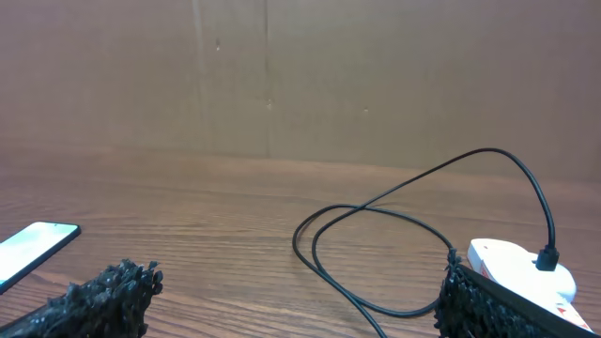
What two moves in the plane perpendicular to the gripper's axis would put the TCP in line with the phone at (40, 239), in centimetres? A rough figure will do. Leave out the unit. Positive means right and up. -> [-33, -18]
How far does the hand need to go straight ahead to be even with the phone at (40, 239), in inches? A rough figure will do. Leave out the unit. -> 9
